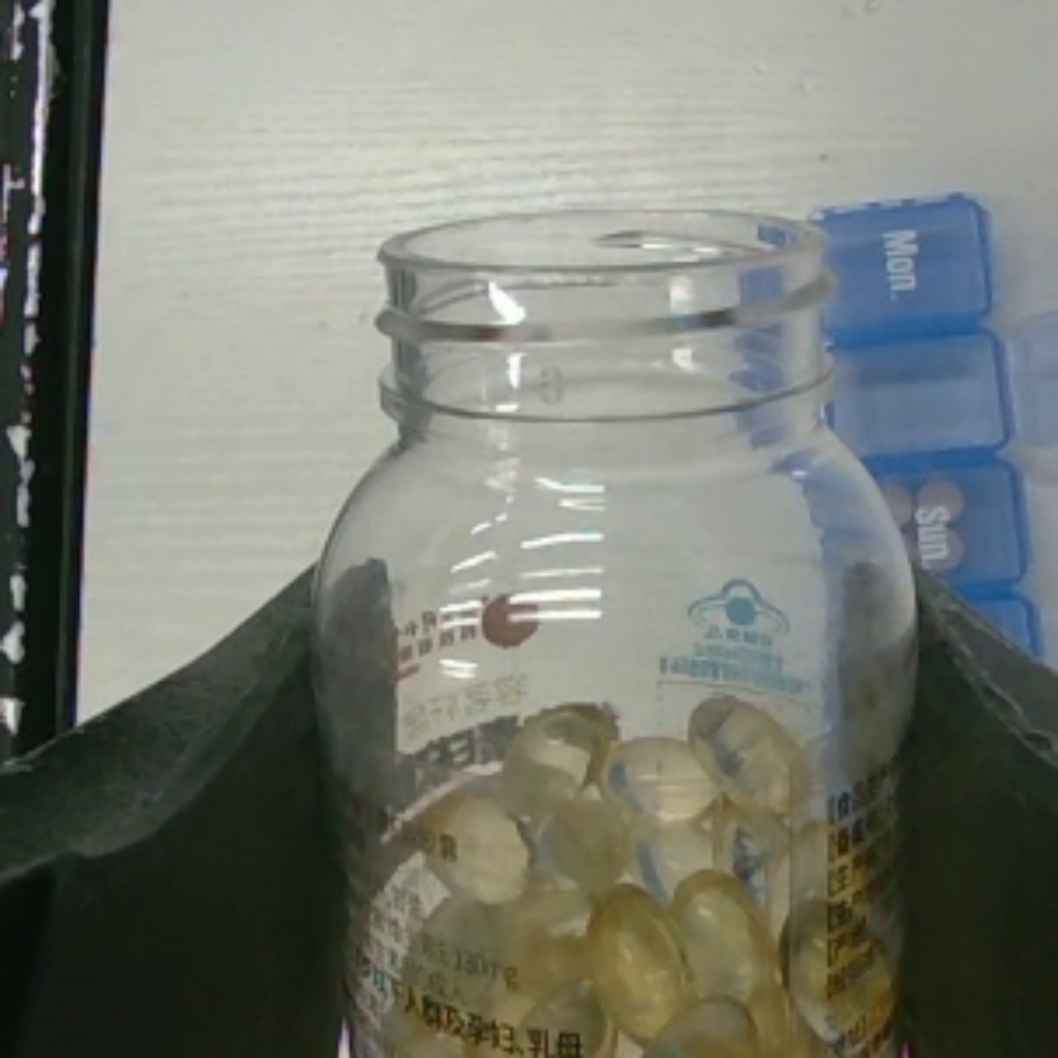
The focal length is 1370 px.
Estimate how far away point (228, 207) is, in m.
0.334
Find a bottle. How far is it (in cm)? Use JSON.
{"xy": [616, 591], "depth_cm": 9.9}
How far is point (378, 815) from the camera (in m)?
0.104
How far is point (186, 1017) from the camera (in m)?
0.081
